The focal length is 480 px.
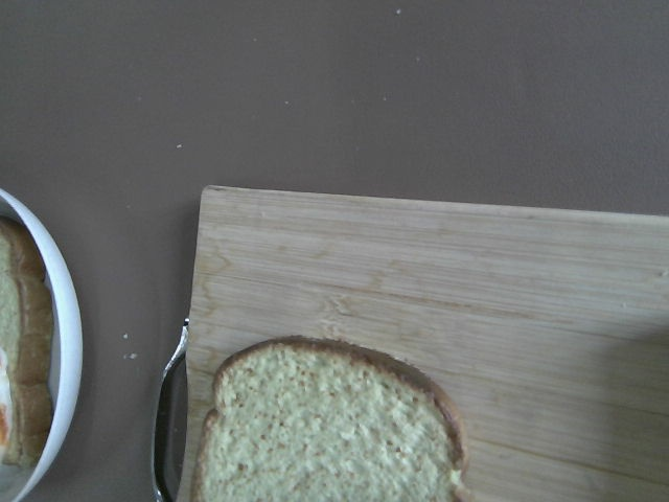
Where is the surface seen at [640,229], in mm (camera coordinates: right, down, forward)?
(104, -7, 164)

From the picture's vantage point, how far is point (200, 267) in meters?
0.225

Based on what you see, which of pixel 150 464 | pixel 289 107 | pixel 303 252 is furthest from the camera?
pixel 150 464

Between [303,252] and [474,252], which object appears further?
[303,252]

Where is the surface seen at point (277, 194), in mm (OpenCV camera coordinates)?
(-26, -24, 212)

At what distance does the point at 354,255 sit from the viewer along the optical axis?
0.199 m

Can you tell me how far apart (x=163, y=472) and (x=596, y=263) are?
225 mm

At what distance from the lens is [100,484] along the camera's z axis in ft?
0.878

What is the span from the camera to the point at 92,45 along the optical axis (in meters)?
0.276

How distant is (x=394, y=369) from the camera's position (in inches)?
6.93

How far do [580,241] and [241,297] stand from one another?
13.9 cm

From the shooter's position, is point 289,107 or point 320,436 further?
point 289,107

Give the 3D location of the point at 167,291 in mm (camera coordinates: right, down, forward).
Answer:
(-88, 22, 253)

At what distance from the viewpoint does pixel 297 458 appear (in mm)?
189

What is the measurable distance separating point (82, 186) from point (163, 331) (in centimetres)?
9.8

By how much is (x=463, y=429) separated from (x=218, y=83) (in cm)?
19.6

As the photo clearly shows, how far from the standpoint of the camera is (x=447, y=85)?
0.668ft

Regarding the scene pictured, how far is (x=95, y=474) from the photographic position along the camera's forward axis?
0.269m

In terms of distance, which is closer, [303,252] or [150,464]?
[303,252]

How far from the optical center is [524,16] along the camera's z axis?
0.193 metres

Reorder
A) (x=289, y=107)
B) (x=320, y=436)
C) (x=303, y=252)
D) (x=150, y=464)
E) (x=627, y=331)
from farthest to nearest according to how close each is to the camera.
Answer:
1. (x=150, y=464)
2. (x=289, y=107)
3. (x=303, y=252)
4. (x=320, y=436)
5. (x=627, y=331)

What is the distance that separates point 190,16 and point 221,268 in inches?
5.33
